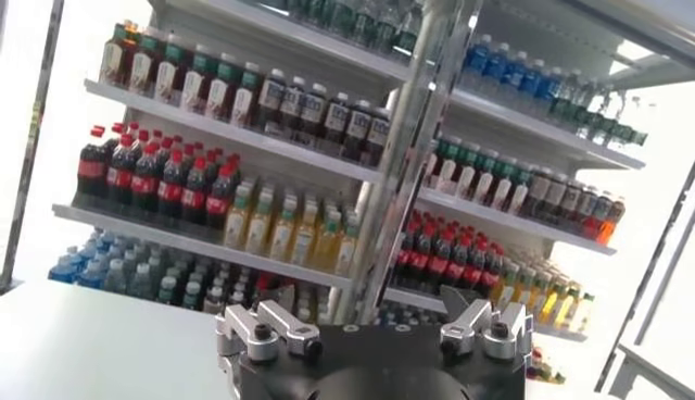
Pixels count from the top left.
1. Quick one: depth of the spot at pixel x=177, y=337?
Approximately 0.51 meters.
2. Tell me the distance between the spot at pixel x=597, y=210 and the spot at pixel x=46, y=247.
Approximately 2.21 meters.
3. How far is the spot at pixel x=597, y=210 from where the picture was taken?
Approximately 1.33 meters.
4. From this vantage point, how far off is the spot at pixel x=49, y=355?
Approximately 0.41 meters.
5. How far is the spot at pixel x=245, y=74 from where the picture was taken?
Approximately 1.06 meters.
